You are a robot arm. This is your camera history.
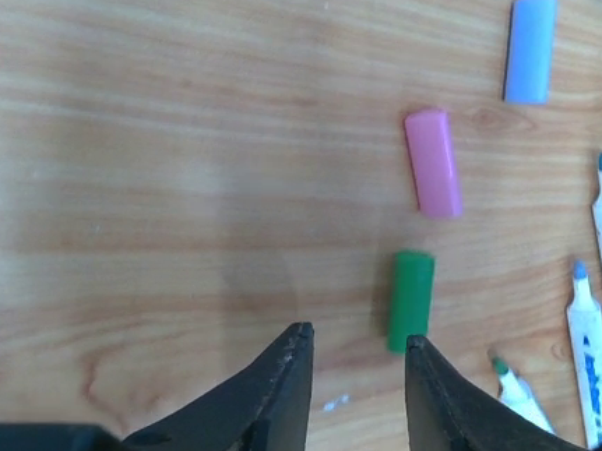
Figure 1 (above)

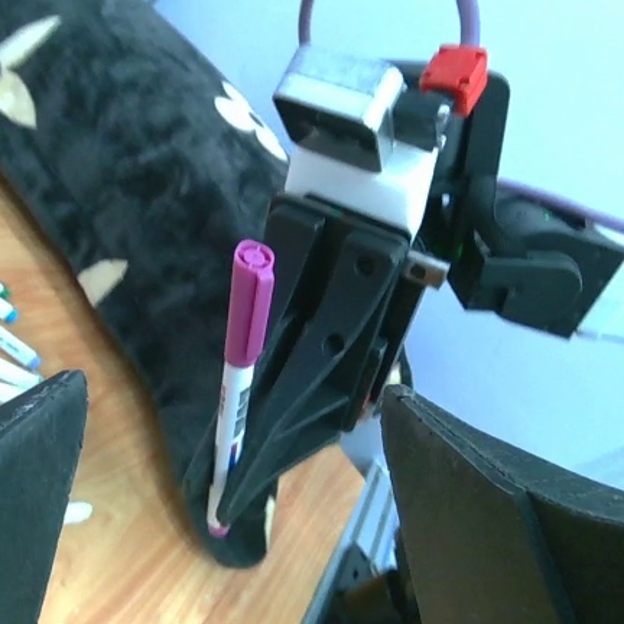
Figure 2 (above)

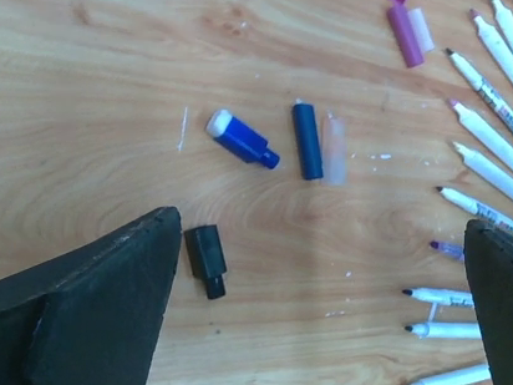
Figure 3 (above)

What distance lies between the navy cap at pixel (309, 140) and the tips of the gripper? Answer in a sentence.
I estimate 12.1 cm.
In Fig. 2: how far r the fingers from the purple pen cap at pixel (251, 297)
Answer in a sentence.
I'd put it at 3.1 cm.
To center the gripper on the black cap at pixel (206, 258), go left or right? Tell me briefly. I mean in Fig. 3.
Should be left.
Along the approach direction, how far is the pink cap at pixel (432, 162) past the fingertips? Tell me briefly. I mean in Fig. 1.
Around 4.4 cm forward.
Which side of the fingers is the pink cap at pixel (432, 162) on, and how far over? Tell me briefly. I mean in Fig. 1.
2.1 cm to the right or so.
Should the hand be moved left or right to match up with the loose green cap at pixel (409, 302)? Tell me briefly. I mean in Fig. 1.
Right, no doubt.
